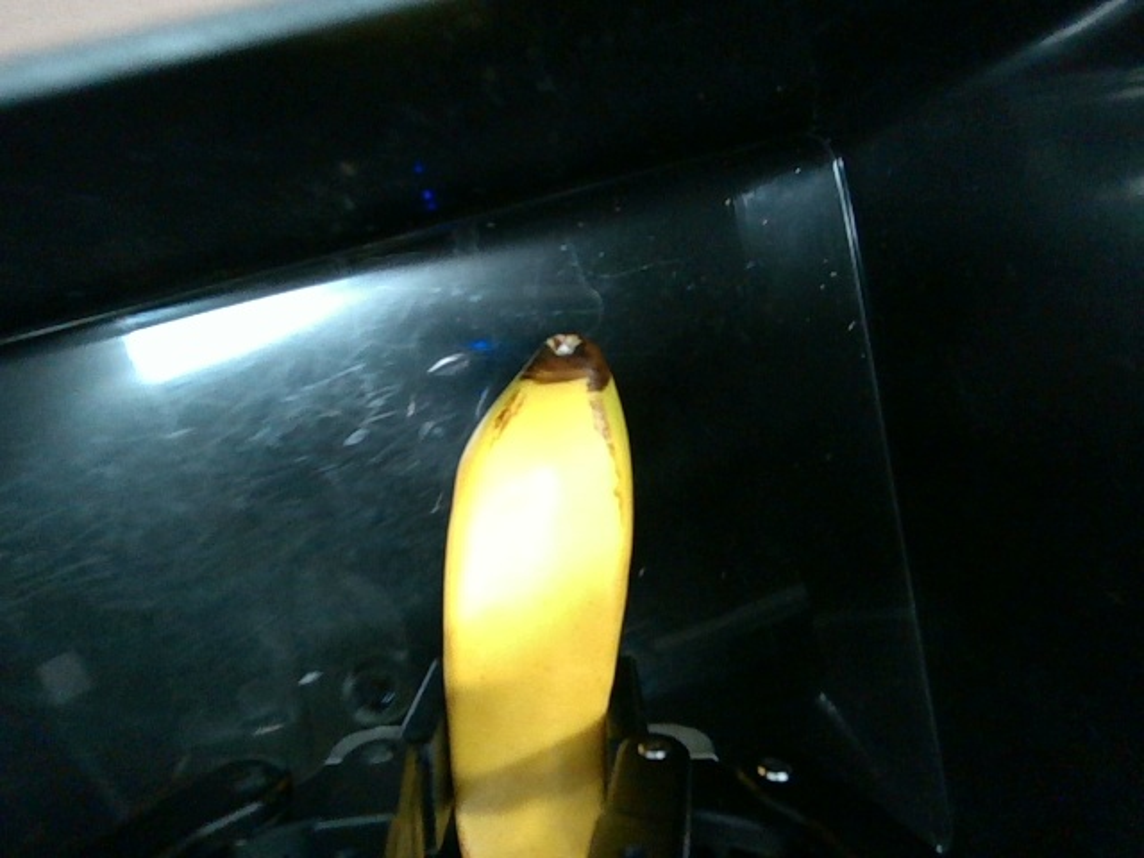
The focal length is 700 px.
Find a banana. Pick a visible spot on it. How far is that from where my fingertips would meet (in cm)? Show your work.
Where the fingertips would meet: pixel (534, 698), depth ≈ 16.4 cm
Banana: pixel (538, 553), depth ≈ 12.8 cm
Forward = object depth − fingertip depth = 12.8 − 16.4 = -3.6 cm
Right of the fingertips ≈ 0.3 cm
Down from the fingertips ≈ -4.1 cm
Total distance = √(forward² + right² + down²) = √((-3.6)² + 0.3² + (-4.1)²) = 5.5 cm
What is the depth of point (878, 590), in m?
0.197
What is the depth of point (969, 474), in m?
0.169
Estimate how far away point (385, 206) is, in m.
0.142
